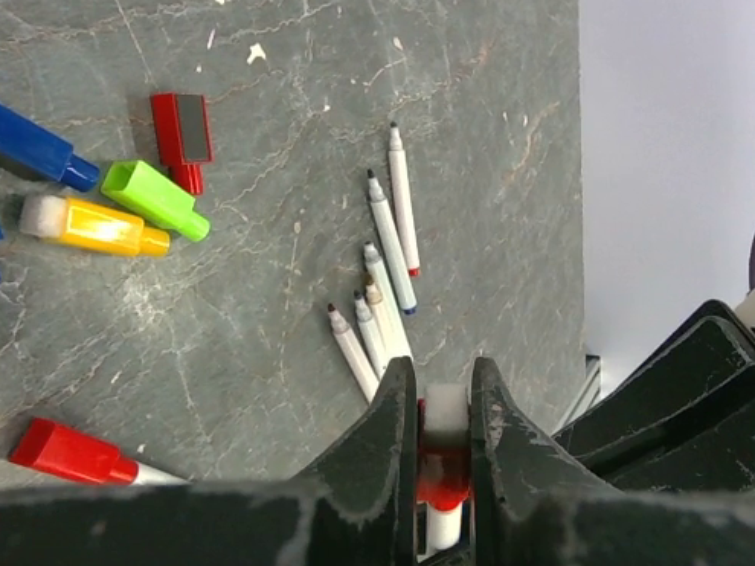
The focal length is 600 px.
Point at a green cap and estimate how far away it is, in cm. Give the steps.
Location: (133, 183)
Opposite edges: (109, 169), (208, 226)
Apparent span = sqrt((208 - 109)^2 + (226 - 169)^2) = 114 px
Physical span: about 3.5 cm
Distance = focal length * physical span / apparent span = 600 * 3.5 / 114 = 18.4 cm
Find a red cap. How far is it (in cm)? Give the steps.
Location: (52, 449)
Opposite edges: (21, 438), (134, 475)
Apparent span = sqrt((134 - 21)^2 + (475 - 438)^2) = 119 px
Physical span: about 3.4 cm
Distance = focal length * physical span / apparent span = 600 * 3.4 / 119 = 17.1 cm
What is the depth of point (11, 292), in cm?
16.2
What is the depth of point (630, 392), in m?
0.181
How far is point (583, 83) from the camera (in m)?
0.698
